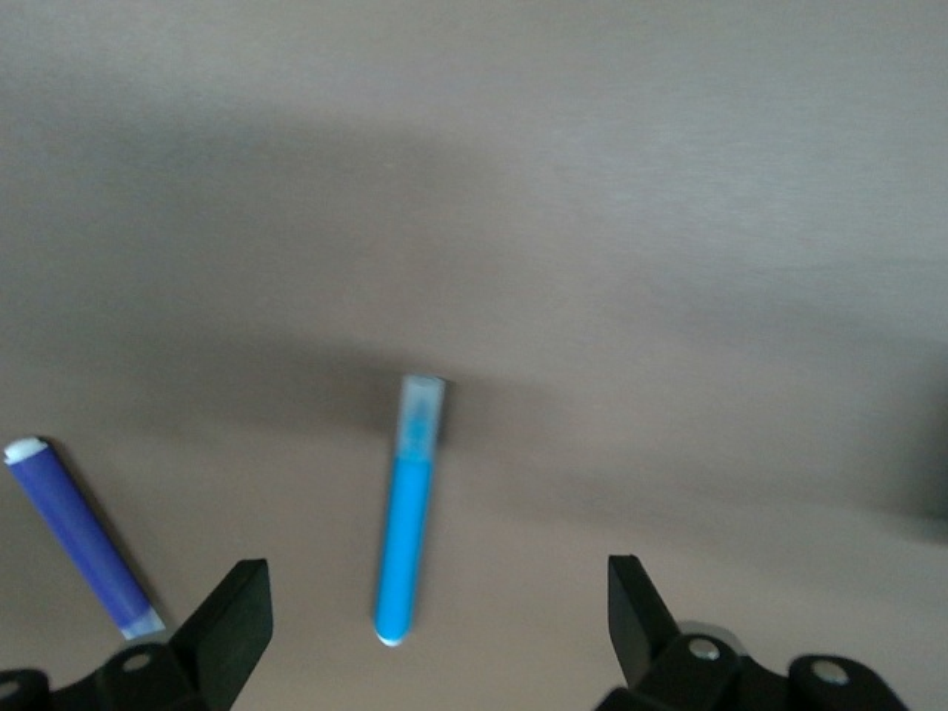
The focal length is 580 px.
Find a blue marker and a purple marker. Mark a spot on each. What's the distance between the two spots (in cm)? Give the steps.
Blue marker: pixel (408, 511), depth ≈ 24.3 cm
Purple marker: pixel (82, 556), depth ≈ 25.1 cm
Difference across the image ≈ 14.7 cm
Depth difference = 25.1 - 24.3 = 0.8 cm
Straight-line distance = √(difference across the image² + depth difference²) = √(14.7² + 0.8²) = 14.7 cm
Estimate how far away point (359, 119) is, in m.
0.205
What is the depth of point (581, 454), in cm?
24.6
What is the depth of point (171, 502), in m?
0.255
